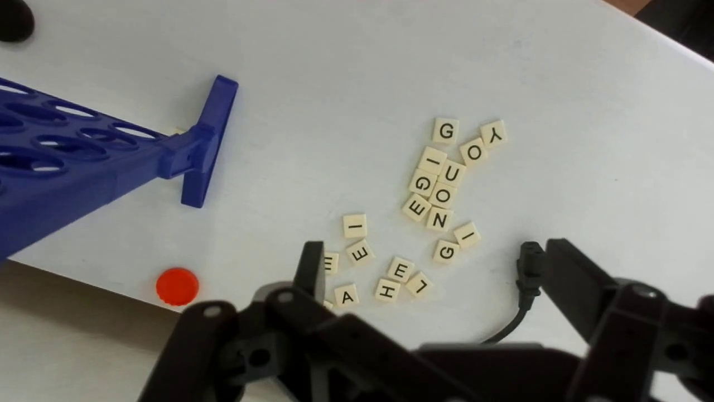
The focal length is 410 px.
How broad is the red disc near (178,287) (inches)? Roughly 1.4 in.
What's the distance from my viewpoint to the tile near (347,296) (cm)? Looks like 35.0 cm.
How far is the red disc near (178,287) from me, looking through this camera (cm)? About 33.5 cm from the camera.
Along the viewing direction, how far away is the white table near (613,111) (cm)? Approximately 32.4 cm.
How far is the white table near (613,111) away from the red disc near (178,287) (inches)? I get 14.8 in.
